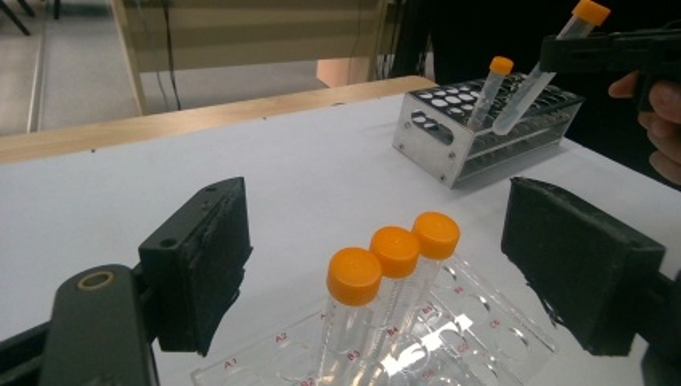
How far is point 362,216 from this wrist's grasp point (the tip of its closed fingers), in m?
0.229

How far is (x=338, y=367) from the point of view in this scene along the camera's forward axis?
15.4 cm

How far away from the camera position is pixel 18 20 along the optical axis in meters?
2.534

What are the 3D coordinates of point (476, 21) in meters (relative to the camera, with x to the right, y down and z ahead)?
(0.508, -0.639, 1.293)

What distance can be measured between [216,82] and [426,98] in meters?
2.094

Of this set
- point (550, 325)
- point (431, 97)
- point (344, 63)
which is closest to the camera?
point (550, 325)

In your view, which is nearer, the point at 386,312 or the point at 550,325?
the point at 386,312

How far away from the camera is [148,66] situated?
1.383 meters

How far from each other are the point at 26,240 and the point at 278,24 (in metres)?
1.494

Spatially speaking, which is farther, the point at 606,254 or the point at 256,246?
the point at 256,246

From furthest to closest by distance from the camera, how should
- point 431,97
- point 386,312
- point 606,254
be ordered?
point 431,97, point 386,312, point 606,254

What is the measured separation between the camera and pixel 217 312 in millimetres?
78

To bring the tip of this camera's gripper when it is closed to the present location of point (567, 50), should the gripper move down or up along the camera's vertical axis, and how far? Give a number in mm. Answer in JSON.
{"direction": "up", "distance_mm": 105}

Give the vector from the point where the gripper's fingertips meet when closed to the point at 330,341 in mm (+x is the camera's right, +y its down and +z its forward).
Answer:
(-14, 65, 46)

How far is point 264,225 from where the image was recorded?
1.034 ft

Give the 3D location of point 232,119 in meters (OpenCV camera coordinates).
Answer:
(-0.154, -0.104, 0.496)

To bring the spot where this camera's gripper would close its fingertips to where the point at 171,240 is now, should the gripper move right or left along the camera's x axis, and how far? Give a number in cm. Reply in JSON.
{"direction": "left", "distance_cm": 4.2}

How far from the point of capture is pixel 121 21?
4.141 feet

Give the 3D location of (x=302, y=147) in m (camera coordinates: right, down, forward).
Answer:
(-0.045, -0.056, 0.427)

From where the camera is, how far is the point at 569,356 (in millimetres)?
247

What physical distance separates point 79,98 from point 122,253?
6.839 ft

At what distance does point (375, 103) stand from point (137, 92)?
1.303 metres

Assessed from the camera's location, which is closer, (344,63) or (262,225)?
(262,225)

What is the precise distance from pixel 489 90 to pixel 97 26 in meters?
3.551

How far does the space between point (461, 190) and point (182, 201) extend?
29.2 cm

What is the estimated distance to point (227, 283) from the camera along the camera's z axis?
0.083m

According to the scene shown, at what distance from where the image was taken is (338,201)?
353mm
